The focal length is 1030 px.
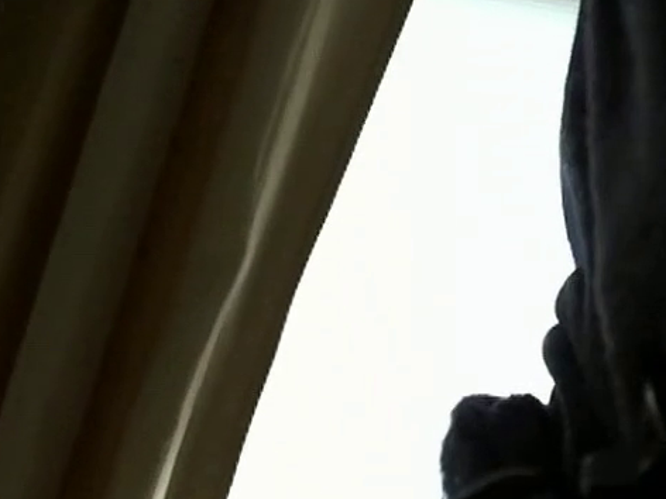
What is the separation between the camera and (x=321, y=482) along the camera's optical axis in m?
1.175

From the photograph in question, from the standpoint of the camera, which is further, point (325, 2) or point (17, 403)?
point (325, 2)

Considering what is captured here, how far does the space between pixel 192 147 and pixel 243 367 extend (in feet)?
0.839

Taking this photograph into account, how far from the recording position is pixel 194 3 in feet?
3.997

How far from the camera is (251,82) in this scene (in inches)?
46.50

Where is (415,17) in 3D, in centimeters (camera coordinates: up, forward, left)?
(29.5, 134.1, -10.8)

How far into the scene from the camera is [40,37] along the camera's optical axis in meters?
1.263

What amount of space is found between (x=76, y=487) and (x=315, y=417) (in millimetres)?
262

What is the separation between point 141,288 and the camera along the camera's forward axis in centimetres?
116.3

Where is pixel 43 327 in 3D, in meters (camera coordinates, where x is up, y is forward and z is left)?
(-0.082, 1.113, 0.289)

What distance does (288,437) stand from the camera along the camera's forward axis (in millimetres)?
1199

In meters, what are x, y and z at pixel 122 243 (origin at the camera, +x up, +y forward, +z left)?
(0.005, 1.153, 0.218)

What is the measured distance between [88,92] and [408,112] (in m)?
0.368

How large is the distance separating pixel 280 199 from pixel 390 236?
14.9cm

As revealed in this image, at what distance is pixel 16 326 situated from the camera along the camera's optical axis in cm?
117.3

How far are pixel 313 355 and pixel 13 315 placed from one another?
0.321m

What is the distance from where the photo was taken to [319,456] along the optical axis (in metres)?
1.184

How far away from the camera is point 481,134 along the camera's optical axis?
49.97 inches

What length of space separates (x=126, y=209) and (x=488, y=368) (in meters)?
0.431

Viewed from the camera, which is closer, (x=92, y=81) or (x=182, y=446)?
(x=182, y=446)
